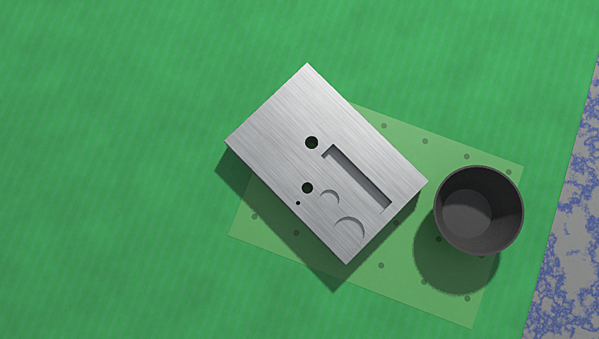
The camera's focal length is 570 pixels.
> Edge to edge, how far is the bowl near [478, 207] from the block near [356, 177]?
14 mm.
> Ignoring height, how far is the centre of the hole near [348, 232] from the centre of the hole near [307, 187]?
71 mm.
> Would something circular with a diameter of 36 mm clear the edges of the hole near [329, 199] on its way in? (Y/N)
N.
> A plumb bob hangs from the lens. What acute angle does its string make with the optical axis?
9 deg.
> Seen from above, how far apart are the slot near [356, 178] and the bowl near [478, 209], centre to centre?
144 mm.
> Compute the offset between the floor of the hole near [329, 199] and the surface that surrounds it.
4 mm.
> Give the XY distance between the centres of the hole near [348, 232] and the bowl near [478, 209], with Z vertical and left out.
151 mm.
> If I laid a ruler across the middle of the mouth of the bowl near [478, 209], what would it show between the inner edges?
100 mm.
